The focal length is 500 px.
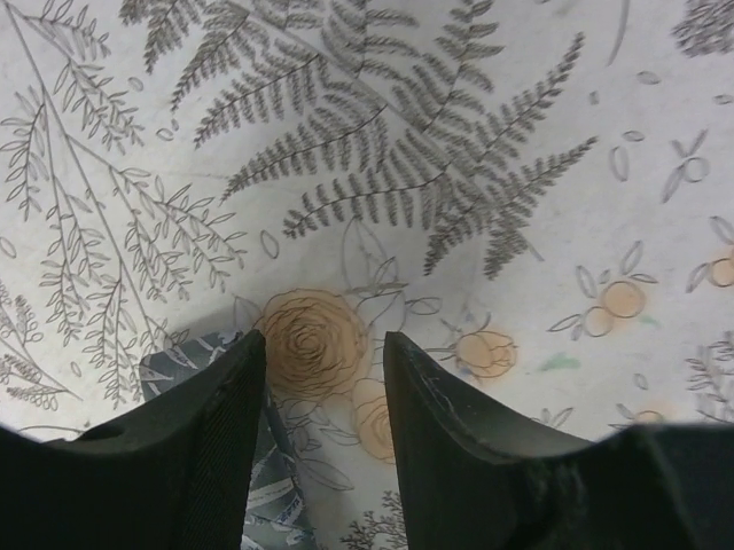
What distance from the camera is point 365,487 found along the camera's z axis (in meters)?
0.175

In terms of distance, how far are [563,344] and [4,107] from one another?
19.1cm

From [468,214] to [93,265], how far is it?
0.400 ft

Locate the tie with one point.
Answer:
[282, 504]

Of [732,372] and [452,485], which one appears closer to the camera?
[452,485]

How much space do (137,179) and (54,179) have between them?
0.028m

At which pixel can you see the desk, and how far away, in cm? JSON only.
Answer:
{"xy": [525, 138], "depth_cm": 14.7}

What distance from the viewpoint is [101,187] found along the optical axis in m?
0.151

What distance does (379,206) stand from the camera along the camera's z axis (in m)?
0.152

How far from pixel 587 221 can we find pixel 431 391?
8.6 centimetres

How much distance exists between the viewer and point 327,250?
0.155 meters

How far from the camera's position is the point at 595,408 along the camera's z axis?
16.6cm

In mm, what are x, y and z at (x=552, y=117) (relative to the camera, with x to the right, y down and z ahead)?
(52, -45, 146)

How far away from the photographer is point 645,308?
158 mm

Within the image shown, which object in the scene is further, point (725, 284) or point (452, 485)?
point (725, 284)

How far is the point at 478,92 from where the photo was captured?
0.144 m

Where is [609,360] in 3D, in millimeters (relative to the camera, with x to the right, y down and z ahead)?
(76, 27, 162)

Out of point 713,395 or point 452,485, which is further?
point 713,395

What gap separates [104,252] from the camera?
15.6 centimetres
